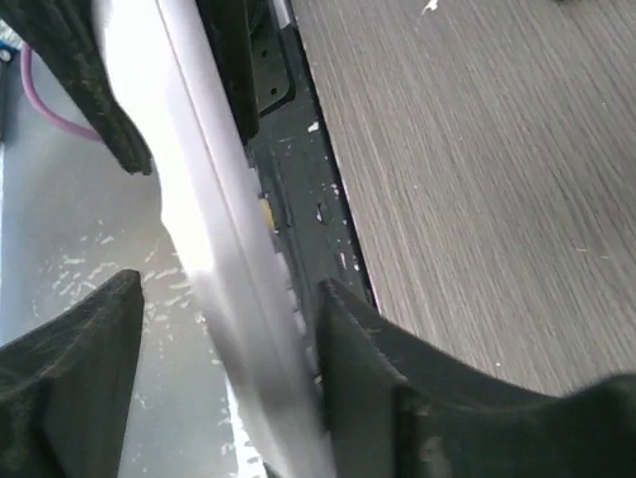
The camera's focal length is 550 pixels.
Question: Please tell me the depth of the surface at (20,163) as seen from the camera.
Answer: 0.663 metres

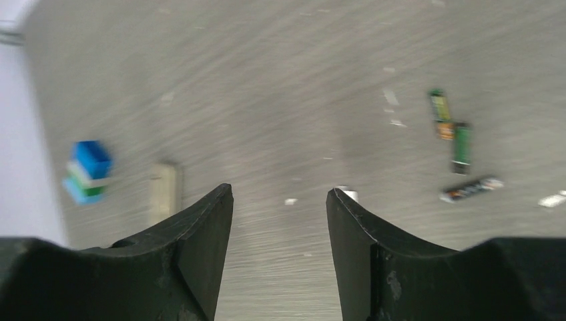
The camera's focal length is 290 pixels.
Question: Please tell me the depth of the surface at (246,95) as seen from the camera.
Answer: 0.351 metres

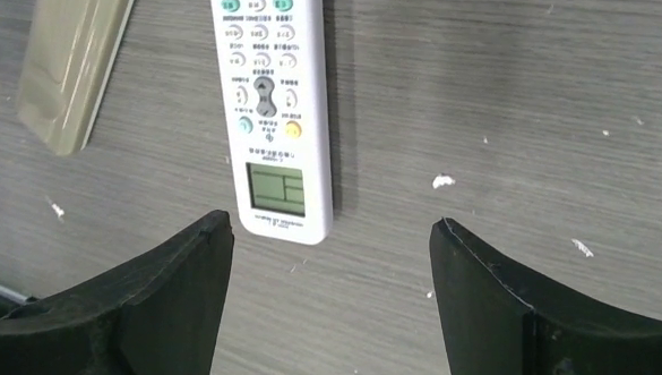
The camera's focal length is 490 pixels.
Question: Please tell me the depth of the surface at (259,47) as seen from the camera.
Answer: 0.206 metres

